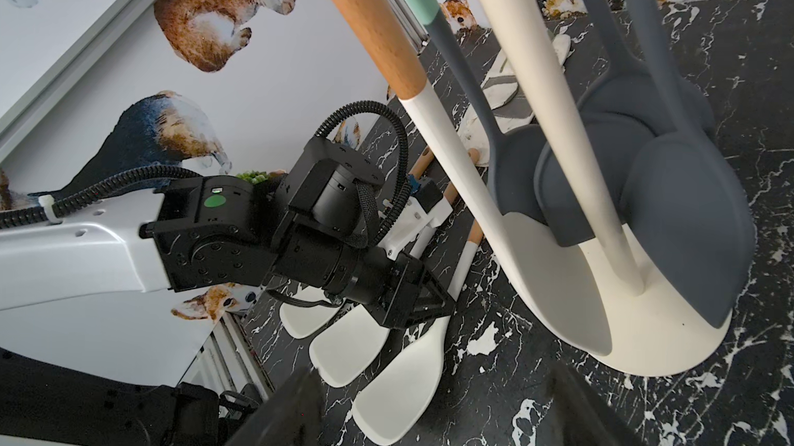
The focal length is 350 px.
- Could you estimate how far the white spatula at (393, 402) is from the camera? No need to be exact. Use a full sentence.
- The z-distance from the camera to the white spatula at (393, 402) is 15 in.
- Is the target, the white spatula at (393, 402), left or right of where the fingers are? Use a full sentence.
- To reach the white spatula at (393, 402), the hand has to go left.
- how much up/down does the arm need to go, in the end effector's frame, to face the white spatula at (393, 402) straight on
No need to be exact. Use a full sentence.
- Looking through the wrist camera, the vertical separation between the gripper's forward line and the white spatula at (393, 402) is 11 in down.
